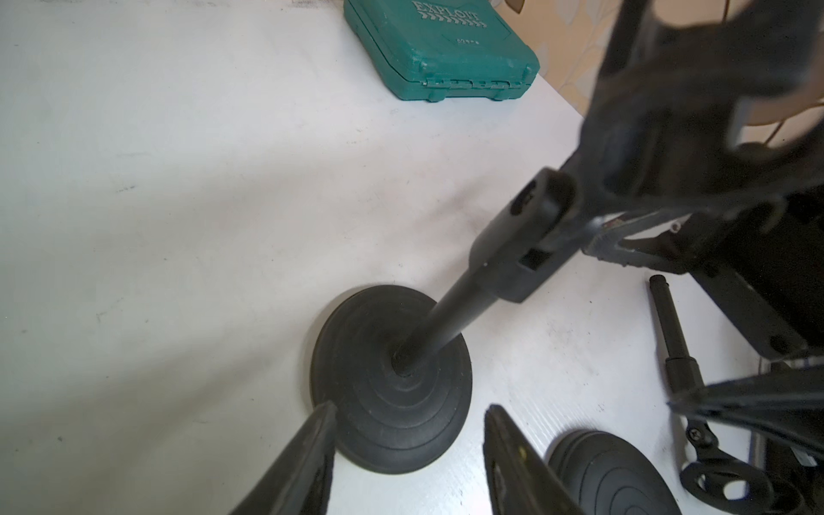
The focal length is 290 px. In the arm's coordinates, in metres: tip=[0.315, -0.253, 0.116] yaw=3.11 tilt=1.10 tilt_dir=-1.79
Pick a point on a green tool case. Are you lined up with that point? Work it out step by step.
Green tool case: at (444, 49)
Where the gripper would land if lowered straight down: (358, 440)
Error right in the picture ≈ 0.053 m
Error up in the picture ≈ 0.369 m
Picture right, in the arm's axes = (cos(yaw), sin(yaw)) = (cos(3.11), sin(3.11)) = (-1.000, 0.032)
Picture up, in the arm's axes = (-sin(yaw), cos(yaw)) = (-0.032, -1.000)
Move = error right * picture right + error up * picture up = 0.053 * (-1.000, 0.032) + 0.369 * (-0.032, -1.000) = (-0.065, -0.367) m
New position = tip + move = (0.315, -0.253) + (-0.065, -0.367) = (0.250, -0.620) m
Distance to move = sqrt((-0.065)^2 + (-0.367)^2) = 0.373 m
Lined up (within 0.02 m)? 0.373 >= 0.02, so no
